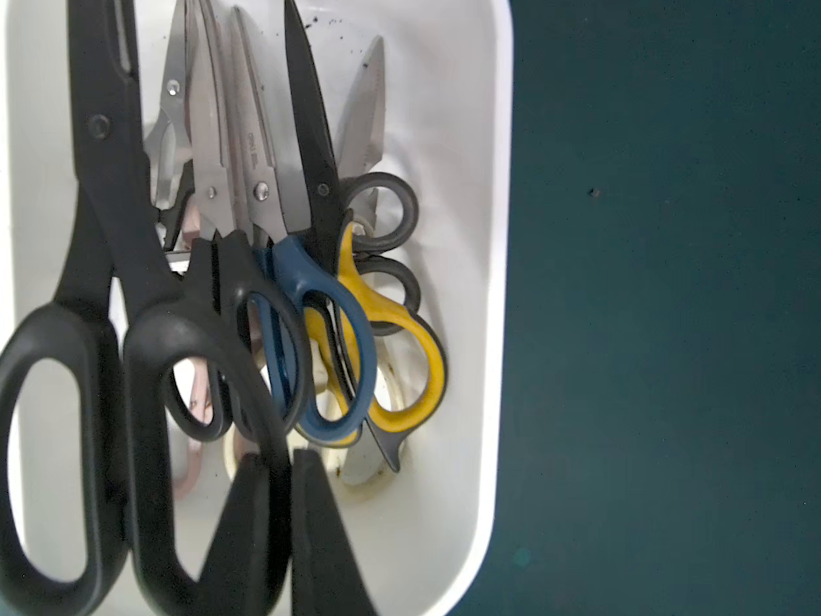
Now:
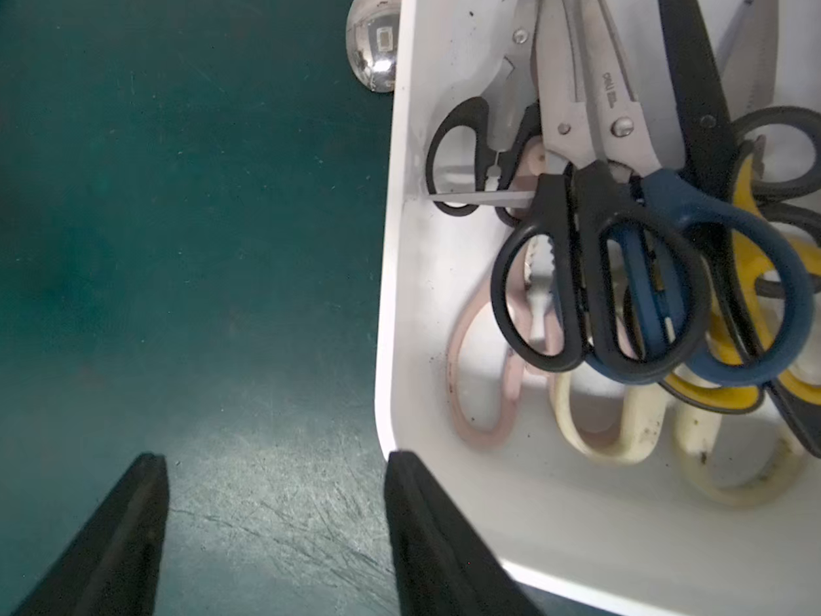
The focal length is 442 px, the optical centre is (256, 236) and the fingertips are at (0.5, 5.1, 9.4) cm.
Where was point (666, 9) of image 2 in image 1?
[292, 77]
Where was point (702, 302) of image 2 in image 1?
[305, 369]
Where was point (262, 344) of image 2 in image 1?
out of view
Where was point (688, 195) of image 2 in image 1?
[302, 267]
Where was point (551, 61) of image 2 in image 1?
[201, 118]
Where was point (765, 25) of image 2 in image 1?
[375, 90]
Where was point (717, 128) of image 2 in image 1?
[329, 196]
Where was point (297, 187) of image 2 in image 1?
out of view
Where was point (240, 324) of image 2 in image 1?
out of view
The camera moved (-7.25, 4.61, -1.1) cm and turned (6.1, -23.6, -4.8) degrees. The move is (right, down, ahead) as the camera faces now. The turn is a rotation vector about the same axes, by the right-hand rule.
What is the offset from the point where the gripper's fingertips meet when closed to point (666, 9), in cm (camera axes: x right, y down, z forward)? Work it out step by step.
Same point in image 1: (292, 77)
Lens distortion: small
With the camera's turn undone = (292, 77) rotated by (-6.1, 23.6, 4.8) degrees = (502, 123)
Parallax in x = 502 - 666 = -164 px
Pixels from centre = 502 - 256 = 246 px
Depth = (focal length × move right - pixels from centre × move ahead) / parallax = (442 × (-7.25) - 246 × (-1.1)) / (-164) = (-3204.5 - (-270.6)) / (-164) = -2933.9 / (-164) = 17.9 cm
Right of the camera ≈ 16.6 cm
Down from the camera ≈ -8.6 cm
Offset = (right, down, depth) - fingertips = (16.6, -8.6, 17.9) - (0.5, 5.1, 9.4) = (16.1, -13.7, 8.5) cm
Is that point where the fingertips would close? no
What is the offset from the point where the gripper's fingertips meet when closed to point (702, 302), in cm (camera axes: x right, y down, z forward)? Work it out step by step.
Same point in image 1: (305, 369)
Lens distortion: small
With the camera's turn undone = (305, 369) rotated by (-6.1, 23.6, 4.8) degrees = (501, 460)
Parallax in x = 501 - 702 = -201 px
Pixels from centre = 501 - 256 = 245 px
Depth = (focal length × move right - pixels from centre × move ahead) / parallax = (442 × (-7.25) - 245 × (-1.1)) / (-201) = (-3204.5 - (-269.5)) / (-201) = -2935 / (-201) = 14.6 cm
Right of the camera = (x - centre x) × depth / focal length = (702 - 256) × 14.6 / 442 = 14.7 cm
Down from the camera = (y - centre y) × depth / focal length = (302 - 236) × 14.6 / 442 = 2.2 cm
Offset = (right, down, depth) - fingertips = (14.7, 2.2, 14.6) - (0.5, 5.1, 9.4) = (14.2, -2.9, 5.2) cm
Is that point where the fingertips would close? no
